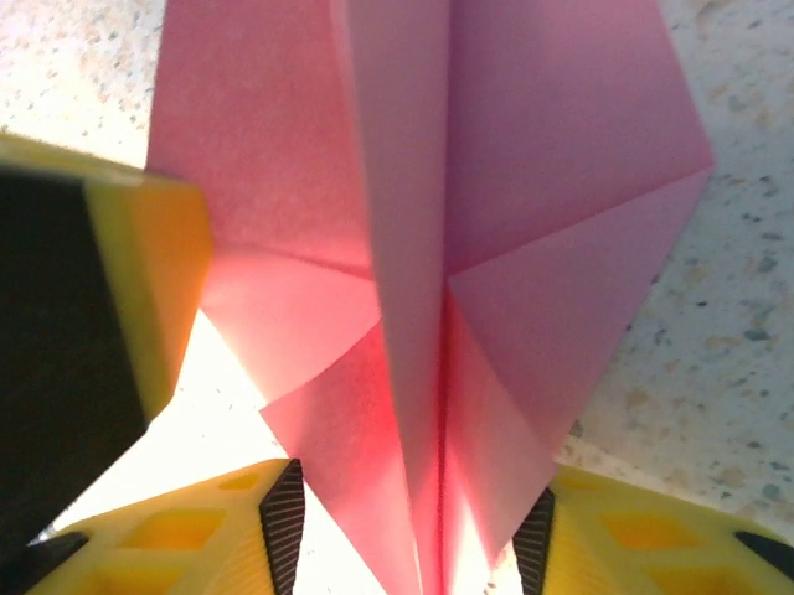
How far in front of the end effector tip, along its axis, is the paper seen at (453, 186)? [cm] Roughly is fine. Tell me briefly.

About 3 cm along the axis.

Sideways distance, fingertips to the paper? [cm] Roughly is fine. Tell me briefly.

About 1 cm to the right.

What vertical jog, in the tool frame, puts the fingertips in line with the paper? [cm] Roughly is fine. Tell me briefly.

Approximately 5 cm up.

